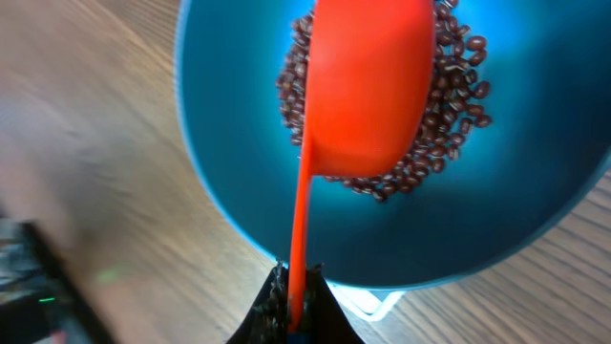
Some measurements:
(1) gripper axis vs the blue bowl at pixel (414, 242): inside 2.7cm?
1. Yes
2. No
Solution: 2. No
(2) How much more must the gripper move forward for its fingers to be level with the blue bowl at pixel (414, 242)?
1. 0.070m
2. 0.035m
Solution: 2. 0.035m
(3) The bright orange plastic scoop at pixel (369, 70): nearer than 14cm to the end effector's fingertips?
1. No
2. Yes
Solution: 2. Yes
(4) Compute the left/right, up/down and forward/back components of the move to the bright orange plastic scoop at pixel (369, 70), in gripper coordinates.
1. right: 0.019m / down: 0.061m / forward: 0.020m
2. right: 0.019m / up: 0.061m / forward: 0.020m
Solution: 2. right: 0.019m / up: 0.061m / forward: 0.020m
